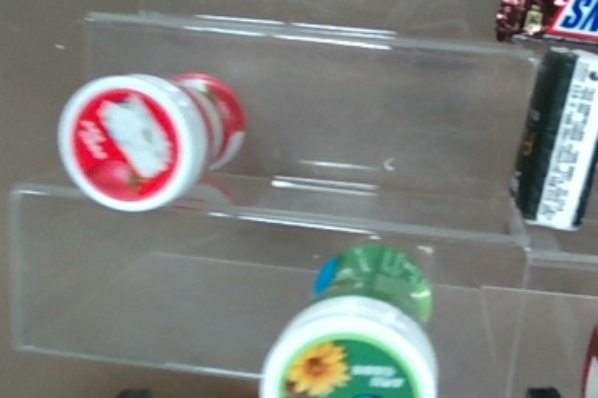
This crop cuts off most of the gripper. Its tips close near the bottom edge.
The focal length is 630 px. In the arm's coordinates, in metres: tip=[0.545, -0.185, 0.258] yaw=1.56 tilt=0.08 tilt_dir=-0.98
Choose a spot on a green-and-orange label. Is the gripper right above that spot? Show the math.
Green-and-orange label: pixel (351, 380)
Going straight down, the gripper lands at: (360, 325)
Error right in the image ≈ -0.003 m
Error up in the image ≈ -0.016 m
Image right, in the arm's axes = (cos(yaw), sin(yaw)) = (cos(1.56), sin(1.56)) = (0.011, 1.000)
Image up, in the arm's axes = (-sin(yaw), cos(yaw)) = (-1.000, 0.011)
Move = error right × image right + error up × image up = -0.003 × (0.011, 1.000) + (-0.016) × (-1.000, 0.011) = (0.016, -0.003) m
Target = tip + move = (0.545, -0.185) + (0.016, -0.003) = (0.561, -0.188) m
Length of the move = √(0.016² + (-0.003)²) = 0.016 m
Lined up (within 0.02 m)? 0.016 < 0.02, so yes
